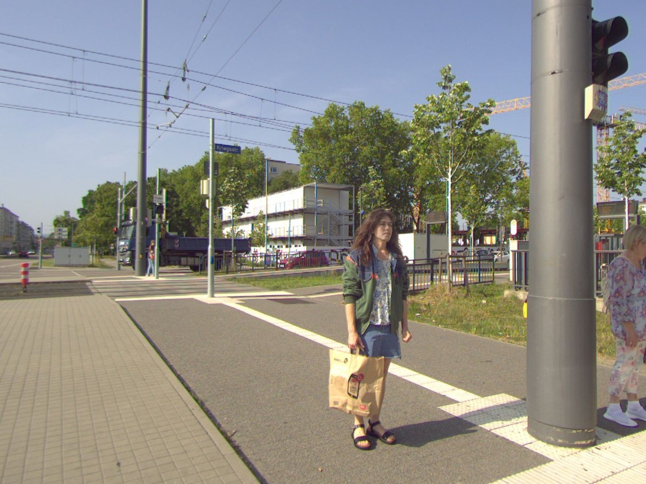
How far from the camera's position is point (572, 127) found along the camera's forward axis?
332 cm

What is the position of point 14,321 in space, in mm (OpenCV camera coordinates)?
(-4905, 1209, 7413)

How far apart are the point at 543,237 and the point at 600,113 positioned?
0.95 metres

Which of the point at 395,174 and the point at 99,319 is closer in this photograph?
the point at 99,319

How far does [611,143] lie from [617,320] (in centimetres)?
1709

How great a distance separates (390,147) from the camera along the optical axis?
7148 cm

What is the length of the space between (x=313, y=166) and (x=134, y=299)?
54.6 metres

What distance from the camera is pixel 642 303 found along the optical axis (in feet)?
12.4

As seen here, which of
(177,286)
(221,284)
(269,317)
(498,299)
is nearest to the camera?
(269,317)

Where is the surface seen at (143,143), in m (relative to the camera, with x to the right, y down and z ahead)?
(-8.92, -4.72, 22.86)

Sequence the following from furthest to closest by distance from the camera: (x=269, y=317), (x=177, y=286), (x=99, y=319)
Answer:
(x=177, y=286) → (x=269, y=317) → (x=99, y=319)

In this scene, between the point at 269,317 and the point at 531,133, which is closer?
the point at 531,133

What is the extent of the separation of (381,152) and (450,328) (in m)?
59.7

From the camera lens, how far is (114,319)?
7622mm

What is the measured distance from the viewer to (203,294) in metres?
12.4

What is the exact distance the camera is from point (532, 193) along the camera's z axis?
3421mm

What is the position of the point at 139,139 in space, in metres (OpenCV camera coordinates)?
(-9.05, -4.85, 22.71)

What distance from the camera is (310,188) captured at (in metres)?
51.3

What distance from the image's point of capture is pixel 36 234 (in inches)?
1688

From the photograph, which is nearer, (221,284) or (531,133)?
(531,133)

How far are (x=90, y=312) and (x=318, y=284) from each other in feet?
30.5

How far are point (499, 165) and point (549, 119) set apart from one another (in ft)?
212

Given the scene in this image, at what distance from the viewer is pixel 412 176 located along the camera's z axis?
7234cm
